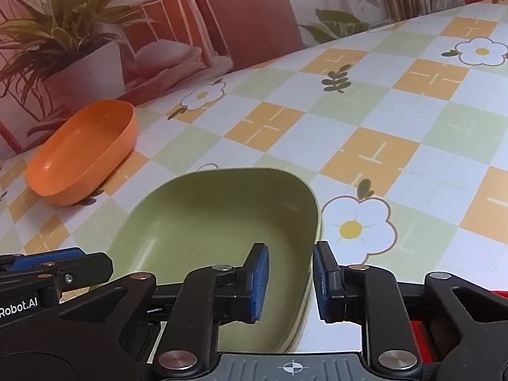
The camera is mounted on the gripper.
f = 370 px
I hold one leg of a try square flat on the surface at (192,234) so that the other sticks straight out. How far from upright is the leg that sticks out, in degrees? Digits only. 12
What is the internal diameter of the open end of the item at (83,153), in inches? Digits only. 5.8
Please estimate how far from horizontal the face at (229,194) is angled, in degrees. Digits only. 57
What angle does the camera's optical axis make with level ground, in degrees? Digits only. 44
